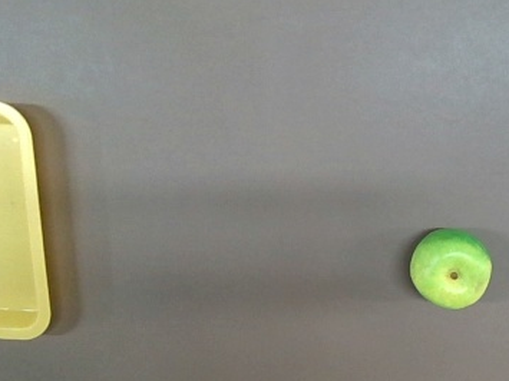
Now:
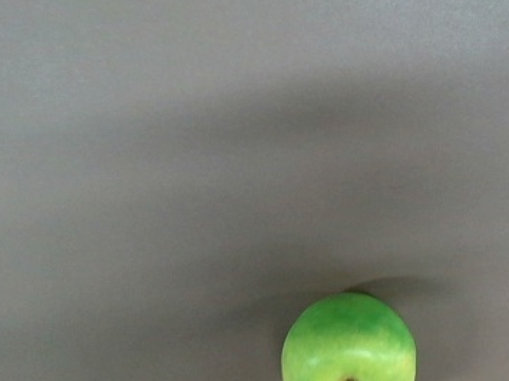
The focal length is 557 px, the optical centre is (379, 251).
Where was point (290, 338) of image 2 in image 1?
[423, 243]
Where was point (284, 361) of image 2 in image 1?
[416, 257]
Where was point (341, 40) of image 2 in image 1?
[484, 83]
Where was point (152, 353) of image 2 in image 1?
[318, 250]
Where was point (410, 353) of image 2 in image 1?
[490, 264]
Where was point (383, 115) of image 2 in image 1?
[497, 128]
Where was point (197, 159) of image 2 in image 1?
[385, 133]
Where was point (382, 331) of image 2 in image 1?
[478, 247]
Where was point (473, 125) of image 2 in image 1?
out of view
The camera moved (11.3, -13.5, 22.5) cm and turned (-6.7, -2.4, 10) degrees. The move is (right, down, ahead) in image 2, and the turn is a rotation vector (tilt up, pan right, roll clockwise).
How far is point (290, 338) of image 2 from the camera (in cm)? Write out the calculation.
In image 1: (423, 243)
Lens distortion: small
Without the rotation = (423, 243) rotated by (6.7, 2.4, -10) degrees = (439, 168)
Disparity in y = 168 - 338 = -170 px
Pixels from centre = 168 - 251 = -83 px
Depth = (focal length · move down - pixels from centre · move ahead) / disparity = (557 · (-13.5) - (-83) · 22.5) / (-170) = (-7519.5 - (-1867.5)) / (-170) = -5652 / (-170) = 33.2 cm
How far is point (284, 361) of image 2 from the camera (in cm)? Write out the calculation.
In image 1: (416, 257)
Lens distortion: small
Without the rotation = (416, 257) rotated by (6.7, 2.4, -10) degrees = (435, 183)
Disparity in y = 183 - 361 = -178 px
Pixels from centre = 183 - 251 = -68 px
Depth = (focal length · move down - pixels from centre · move ahead) / disparity = (557 · (-13.5) - (-68) · 22.5) / (-178) = (-7519.5 - (-1530)) / (-178) = -5989.5 / (-178) = 33.6 cm
